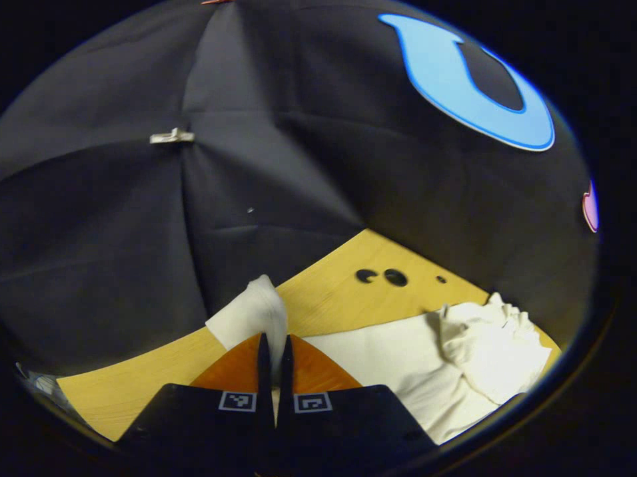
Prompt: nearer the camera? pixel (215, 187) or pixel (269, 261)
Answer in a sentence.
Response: In the depth comparison of pixel (215, 187) and pixel (269, 261), the closer one is pixel (215, 187).

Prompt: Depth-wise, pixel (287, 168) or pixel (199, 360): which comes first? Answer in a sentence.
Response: Comparing how far pixel (287, 168) and pixel (199, 360) are from the camera, the nearer is pixel (199, 360).

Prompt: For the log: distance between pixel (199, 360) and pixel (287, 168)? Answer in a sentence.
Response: The estimated distance from pixel (287, 168) to pixel (199, 360) is 47.6 centimeters.

